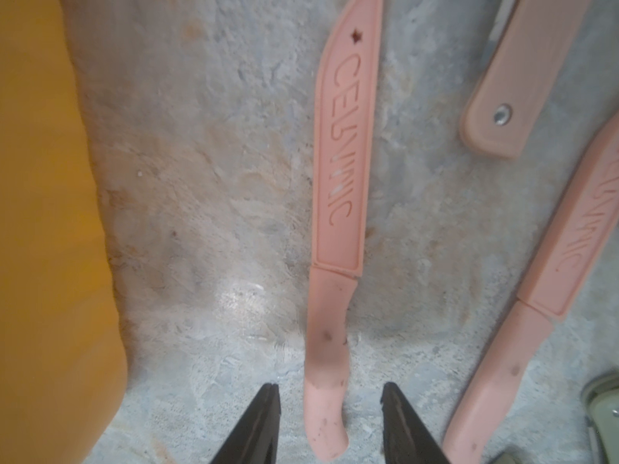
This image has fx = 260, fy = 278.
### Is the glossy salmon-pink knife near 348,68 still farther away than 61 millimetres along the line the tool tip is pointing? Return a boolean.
false

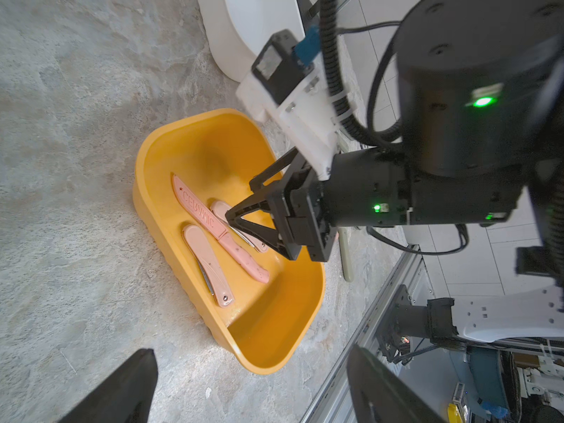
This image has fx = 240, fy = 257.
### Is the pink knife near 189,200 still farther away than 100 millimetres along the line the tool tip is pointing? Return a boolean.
true

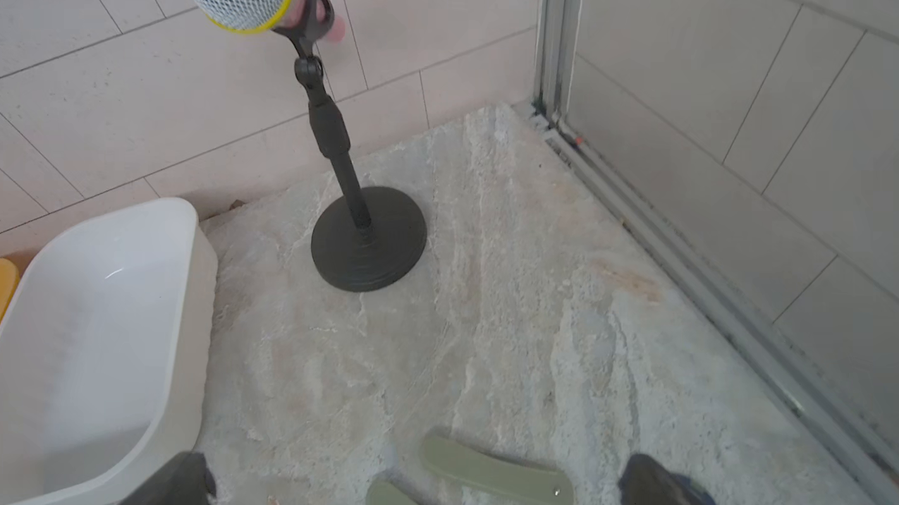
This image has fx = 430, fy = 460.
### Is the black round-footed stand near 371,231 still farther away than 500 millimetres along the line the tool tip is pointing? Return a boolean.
false

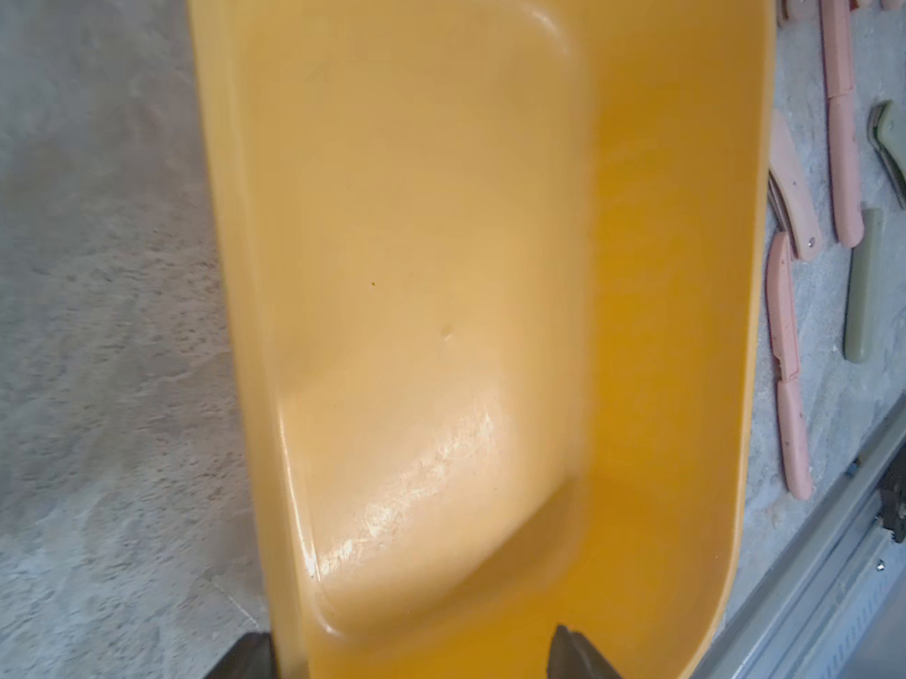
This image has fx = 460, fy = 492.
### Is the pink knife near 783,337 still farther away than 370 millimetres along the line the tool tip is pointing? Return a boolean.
false

